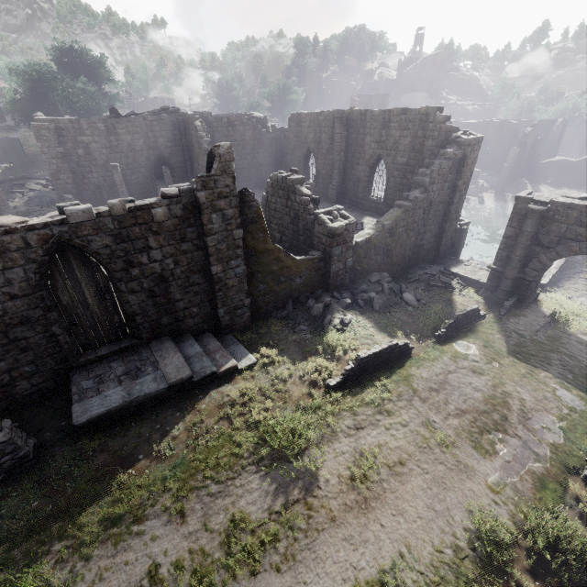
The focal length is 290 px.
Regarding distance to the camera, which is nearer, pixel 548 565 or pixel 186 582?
pixel 186 582

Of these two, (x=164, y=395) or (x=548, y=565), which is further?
(x=164, y=395)

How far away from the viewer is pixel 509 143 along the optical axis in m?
46.3

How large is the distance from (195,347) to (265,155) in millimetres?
25870

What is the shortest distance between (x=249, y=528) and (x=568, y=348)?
46.5ft

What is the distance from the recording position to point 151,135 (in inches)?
957

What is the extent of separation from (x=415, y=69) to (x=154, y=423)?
98999 millimetres

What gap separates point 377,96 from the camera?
47.0m

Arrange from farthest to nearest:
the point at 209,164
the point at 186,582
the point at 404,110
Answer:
1. the point at 404,110
2. the point at 209,164
3. the point at 186,582

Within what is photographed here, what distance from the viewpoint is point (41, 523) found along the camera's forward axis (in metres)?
6.34

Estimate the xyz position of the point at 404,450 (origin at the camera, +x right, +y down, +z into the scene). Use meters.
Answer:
(2.95, 4.16, 7.76)

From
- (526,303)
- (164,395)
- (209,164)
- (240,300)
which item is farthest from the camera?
(526,303)

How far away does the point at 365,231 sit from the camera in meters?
15.3

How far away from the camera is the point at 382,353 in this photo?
10.3m

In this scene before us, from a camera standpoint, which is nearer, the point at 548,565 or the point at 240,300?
the point at 548,565

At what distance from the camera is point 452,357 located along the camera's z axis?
1113cm

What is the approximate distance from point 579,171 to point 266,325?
54329 millimetres

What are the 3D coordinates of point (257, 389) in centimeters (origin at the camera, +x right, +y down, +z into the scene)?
(-117, 309, 948)

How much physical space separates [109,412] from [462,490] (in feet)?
30.5

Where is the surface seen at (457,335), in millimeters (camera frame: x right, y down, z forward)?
(7029, 1792, 12602)

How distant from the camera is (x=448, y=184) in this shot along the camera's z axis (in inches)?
668

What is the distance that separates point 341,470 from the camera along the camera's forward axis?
7.27 meters

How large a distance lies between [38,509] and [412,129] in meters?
23.5
